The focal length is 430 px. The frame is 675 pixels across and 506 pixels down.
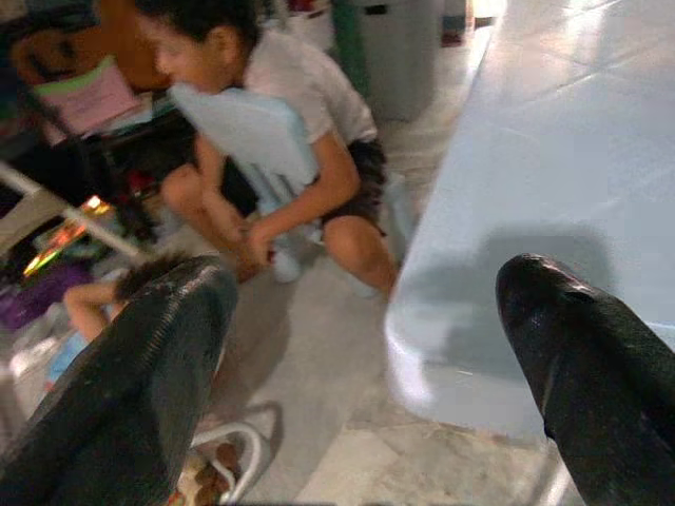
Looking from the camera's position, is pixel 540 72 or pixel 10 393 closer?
pixel 540 72

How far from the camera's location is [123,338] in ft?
0.21

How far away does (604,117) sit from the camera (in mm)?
273

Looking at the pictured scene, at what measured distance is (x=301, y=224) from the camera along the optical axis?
2.765 ft

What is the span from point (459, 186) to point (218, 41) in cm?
56.8

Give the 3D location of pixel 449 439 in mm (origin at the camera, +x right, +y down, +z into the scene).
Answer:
(213, 365, 839)

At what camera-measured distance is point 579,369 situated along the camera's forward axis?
0.07 meters

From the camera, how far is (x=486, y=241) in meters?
0.20

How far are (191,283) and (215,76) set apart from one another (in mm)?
711

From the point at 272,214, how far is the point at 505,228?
678 millimetres

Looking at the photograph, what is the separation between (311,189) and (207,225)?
0.33 m

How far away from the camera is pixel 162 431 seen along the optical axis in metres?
0.07

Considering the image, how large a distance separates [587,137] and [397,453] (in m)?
0.74

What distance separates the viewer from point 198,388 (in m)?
0.08

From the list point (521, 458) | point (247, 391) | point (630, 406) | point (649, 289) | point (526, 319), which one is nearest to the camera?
point (630, 406)

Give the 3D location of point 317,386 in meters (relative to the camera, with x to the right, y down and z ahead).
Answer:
(-0.051, 0.296, 0.951)

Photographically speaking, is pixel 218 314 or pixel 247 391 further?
pixel 247 391

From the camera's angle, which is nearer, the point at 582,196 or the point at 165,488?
the point at 165,488

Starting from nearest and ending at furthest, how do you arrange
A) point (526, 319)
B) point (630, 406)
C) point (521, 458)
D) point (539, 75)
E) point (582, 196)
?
1. point (630, 406)
2. point (526, 319)
3. point (582, 196)
4. point (539, 75)
5. point (521, 458)

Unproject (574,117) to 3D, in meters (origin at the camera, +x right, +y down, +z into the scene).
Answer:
(0.152, -0.089, 0.279)

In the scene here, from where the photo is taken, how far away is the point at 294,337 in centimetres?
104.6

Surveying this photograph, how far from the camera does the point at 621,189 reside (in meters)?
0.22
